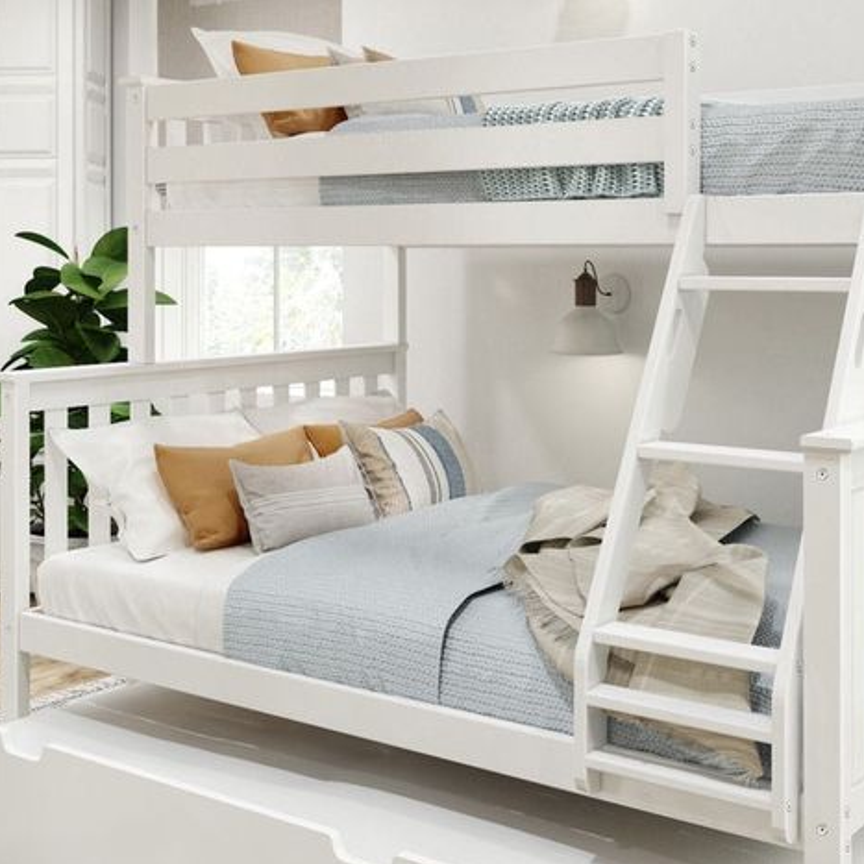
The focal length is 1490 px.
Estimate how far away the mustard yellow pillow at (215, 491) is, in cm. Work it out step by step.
Edge pixels: (158, 475), (313, 456)
Actual size ≈ 32.7 cm
Apparent size = √((313 - 158)² + (475 - 456)²) = 156 px
Depth = focal length · actual size / apparent size = 1490 · 32.7 / 156 = 312.3 cm
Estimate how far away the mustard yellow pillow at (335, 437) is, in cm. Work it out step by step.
Edge pixels: (305, 438), (422, 420)
Actual size ≈ 27.1 cm
Apparent size = √((422 - 305)² + (438 - 420)²) = 118 px
Depth = focal length · actual size / apparent size = 1490 · 27.1 / 118 = 342.2 cm
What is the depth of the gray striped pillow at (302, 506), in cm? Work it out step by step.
Edge pixels: (241, 509), (362, 476)
Actual size ≈ 26.2 cm
Apparent size = √((362 - 241)² + (509 - 476)²) = 125 px
Depth = focal length · actual size / apparent size = 1490 · 26.2 / 125 = 312.3 cm
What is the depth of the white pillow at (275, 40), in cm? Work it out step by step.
Edge pixels: (201, 51), (357, 57)
Actual size ≈ 35.7 cm
Apparent size = √((357 - 201)² + (57 - 51)²) = 156 px
Depth = focal length · actual size / apparent size = 1490 · 35.7 / 156 = 341.0 cm
